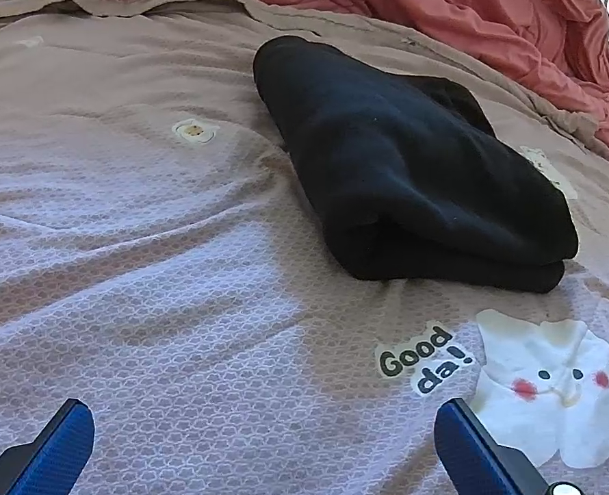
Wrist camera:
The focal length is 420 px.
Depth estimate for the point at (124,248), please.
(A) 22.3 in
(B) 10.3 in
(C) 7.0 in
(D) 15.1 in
C

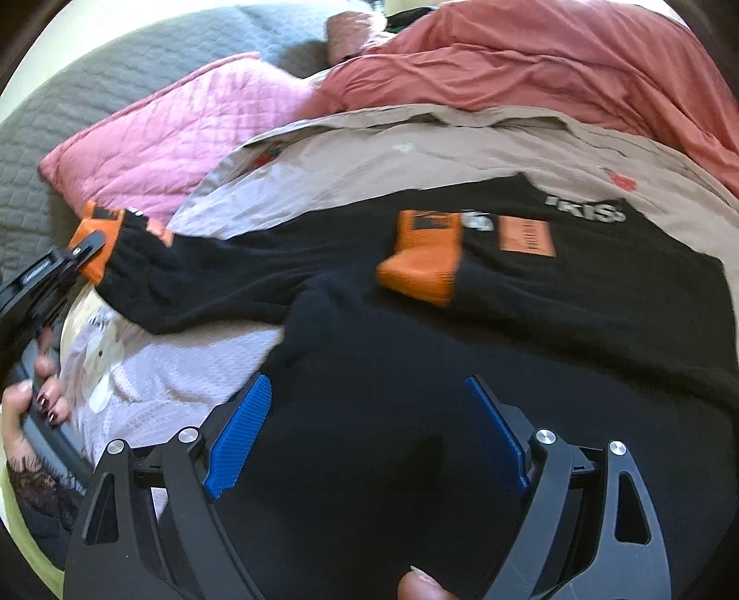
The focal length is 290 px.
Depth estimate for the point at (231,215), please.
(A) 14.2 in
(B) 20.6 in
A

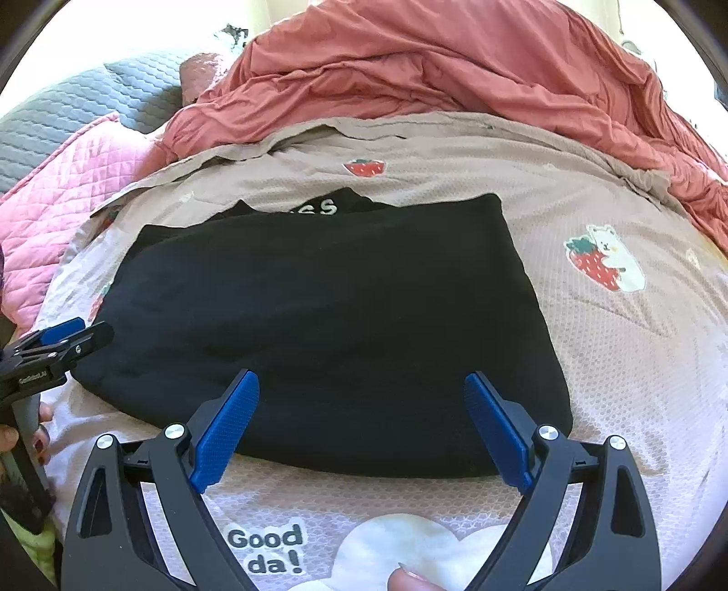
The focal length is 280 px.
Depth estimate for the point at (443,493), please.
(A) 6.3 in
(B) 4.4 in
B

